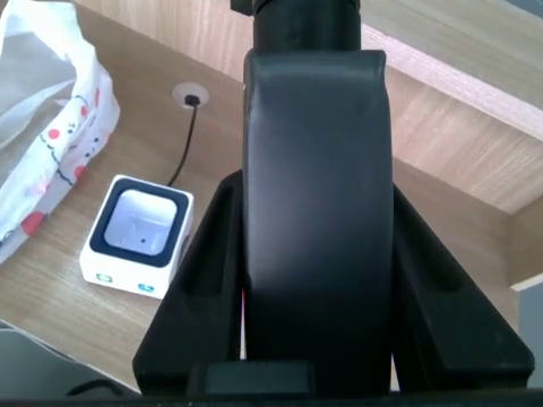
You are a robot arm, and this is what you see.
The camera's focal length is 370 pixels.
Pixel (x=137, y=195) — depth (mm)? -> about 416 millimetres
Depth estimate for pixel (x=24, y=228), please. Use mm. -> about 390 millimetres
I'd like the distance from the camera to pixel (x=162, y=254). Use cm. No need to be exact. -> about 39 centimetres
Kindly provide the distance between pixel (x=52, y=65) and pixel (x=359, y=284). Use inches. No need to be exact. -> about 22 inches
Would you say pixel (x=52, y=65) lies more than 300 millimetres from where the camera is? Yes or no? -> yes
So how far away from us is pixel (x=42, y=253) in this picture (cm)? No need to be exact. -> about 42 centimetres
